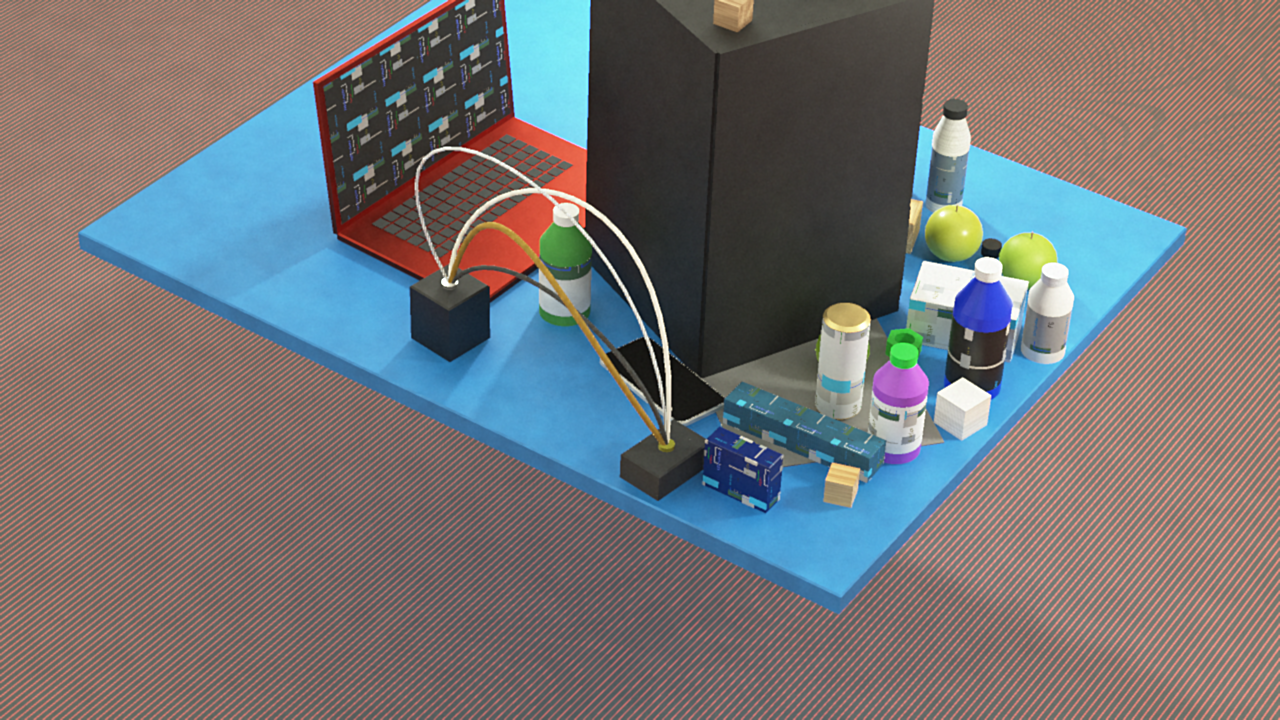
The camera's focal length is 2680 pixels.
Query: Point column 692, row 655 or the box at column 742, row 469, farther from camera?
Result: Point column 692, row 655.
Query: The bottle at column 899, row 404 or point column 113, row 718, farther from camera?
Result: Point column 113, row 718.
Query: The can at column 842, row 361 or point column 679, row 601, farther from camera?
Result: Point column 679, row 601.
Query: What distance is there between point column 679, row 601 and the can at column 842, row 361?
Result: 0.85 metres.
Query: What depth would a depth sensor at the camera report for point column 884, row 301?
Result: 3.22 metres.
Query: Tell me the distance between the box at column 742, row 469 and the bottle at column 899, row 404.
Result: 0.19 metres.
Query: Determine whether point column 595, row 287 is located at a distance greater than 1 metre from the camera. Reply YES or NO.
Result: YES.
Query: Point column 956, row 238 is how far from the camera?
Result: 3.28 metres.
